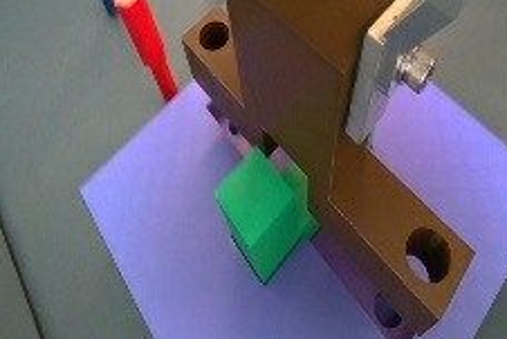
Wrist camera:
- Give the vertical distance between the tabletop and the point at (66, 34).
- 0.0 centimetres
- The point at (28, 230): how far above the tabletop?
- 0.0 centimetres
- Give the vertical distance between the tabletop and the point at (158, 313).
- 5.4 centimetres
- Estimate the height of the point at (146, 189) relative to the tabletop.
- 5.4 centimetres
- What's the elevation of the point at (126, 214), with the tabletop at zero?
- 5.4 centimetres
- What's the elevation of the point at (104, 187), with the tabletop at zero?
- 5.4 centimetres
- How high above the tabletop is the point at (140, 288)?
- 5.4 centimetres
